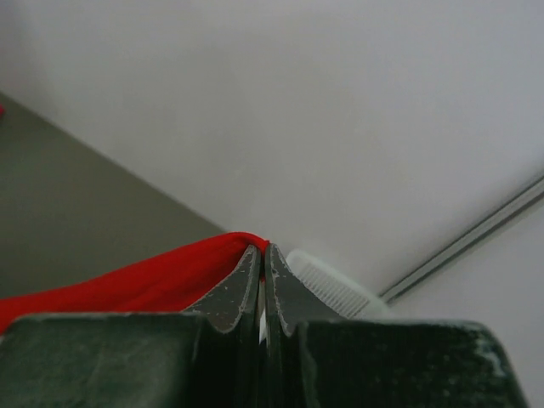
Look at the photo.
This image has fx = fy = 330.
Prompt: Based on this photo, what's the distance between the surface at 393,286 and the surface at 104,272 (centimeters)?
Response: 60.3 centimetres.

Prompt: Give the pixel coordinates of the white lattice basket.
Response: 327,285

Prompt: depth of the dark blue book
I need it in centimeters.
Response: Dark blue book not visible.

Prompt: Determine whether the surface at 36,95 is positioned farther from the camera than the surface at 463,130. Yes or no?
Response: Yes.

